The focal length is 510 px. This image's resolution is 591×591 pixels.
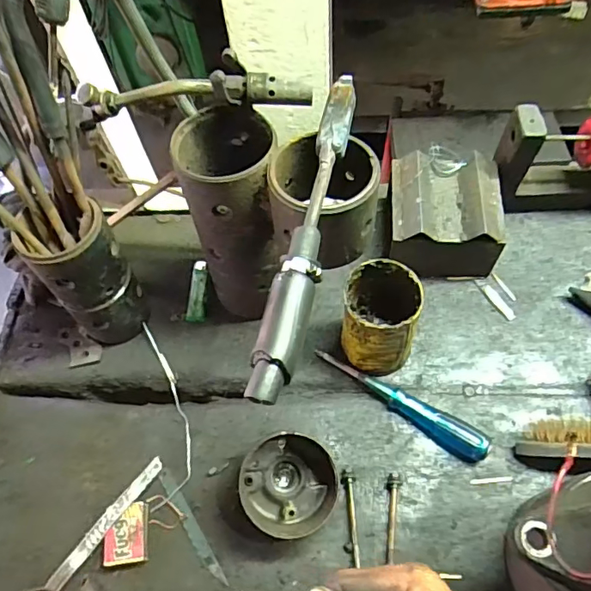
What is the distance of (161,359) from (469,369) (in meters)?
0.34

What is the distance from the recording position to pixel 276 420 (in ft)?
1.77

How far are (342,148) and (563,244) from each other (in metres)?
0.38

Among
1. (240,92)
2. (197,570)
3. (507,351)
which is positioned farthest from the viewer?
(507,351)

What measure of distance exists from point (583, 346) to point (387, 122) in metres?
0.69

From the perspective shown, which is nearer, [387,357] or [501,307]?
[387,357]

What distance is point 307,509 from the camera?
49.8 centimetres

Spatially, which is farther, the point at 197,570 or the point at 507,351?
the point at 507,351

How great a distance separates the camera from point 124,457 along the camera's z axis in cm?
53.6

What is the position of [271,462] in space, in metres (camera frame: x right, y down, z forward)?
(-0.023, 0.164, 0.503)

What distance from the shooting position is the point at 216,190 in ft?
1.37

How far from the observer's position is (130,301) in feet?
1.81

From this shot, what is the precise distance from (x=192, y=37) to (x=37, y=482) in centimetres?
173.3

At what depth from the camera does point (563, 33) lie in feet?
6.14

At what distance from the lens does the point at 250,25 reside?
0.64m

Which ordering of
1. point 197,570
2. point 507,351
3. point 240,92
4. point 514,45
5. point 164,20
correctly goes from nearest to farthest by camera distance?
point 240,92, point 197,570, point 507,351, point 164,20, point 514,45

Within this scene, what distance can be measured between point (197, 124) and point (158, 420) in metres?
0.31

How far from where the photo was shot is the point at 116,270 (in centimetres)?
51.0

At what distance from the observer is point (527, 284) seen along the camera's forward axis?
0.60m

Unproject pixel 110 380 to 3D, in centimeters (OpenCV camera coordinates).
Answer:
(-21.0, 9.7, 58.2)

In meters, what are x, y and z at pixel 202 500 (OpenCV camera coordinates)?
(-0.094, 0.206, 0.517)

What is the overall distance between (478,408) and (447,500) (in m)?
0.10

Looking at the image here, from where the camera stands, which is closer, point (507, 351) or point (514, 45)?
point (507, 351)
